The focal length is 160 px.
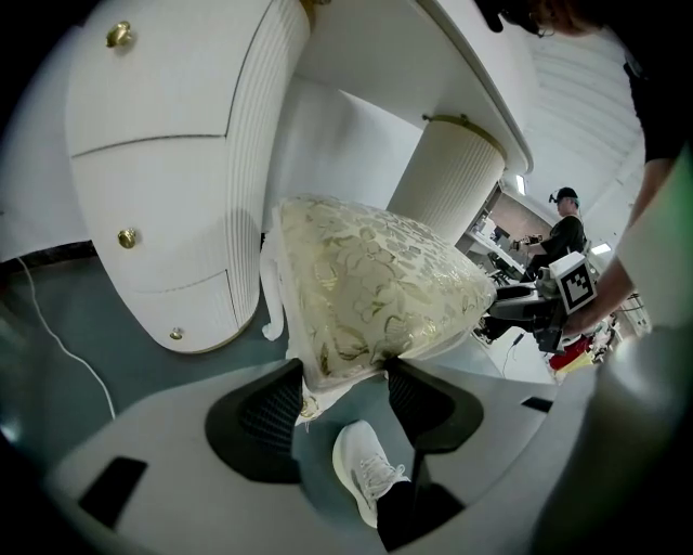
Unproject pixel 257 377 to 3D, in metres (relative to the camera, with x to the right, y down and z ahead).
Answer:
(-0.039, 0.043, 0.060)

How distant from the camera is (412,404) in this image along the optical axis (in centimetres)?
6.5

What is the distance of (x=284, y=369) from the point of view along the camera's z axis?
0.237 feet

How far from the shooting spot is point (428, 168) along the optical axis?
16.64 inches

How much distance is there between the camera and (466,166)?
362 millimetres

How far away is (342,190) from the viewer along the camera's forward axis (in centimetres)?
72.2

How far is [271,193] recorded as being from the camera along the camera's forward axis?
57.4 centimetres

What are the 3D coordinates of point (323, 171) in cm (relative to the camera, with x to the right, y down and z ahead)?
(-9.8, -45.7, 62.1)

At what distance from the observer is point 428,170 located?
0.425 m

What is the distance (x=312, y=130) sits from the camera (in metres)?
0.480

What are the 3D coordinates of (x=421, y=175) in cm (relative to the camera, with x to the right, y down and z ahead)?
(24.1, -33.3, 44.4)

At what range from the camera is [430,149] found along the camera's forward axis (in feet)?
1.293
